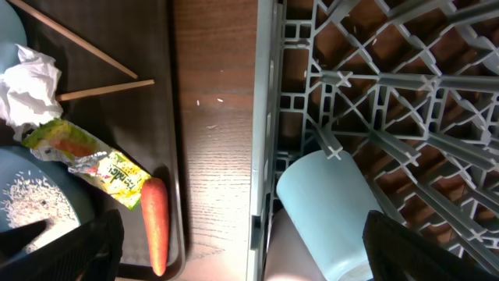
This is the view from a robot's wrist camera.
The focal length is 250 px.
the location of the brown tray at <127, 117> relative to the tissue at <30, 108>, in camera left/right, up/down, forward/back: 10.6 centimetres to the right, 1.0 centimetres down and 1.3 centimetres forward
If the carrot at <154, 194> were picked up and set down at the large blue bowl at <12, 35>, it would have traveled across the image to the left.
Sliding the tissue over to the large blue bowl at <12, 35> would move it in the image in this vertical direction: up.
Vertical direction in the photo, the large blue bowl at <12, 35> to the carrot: down.
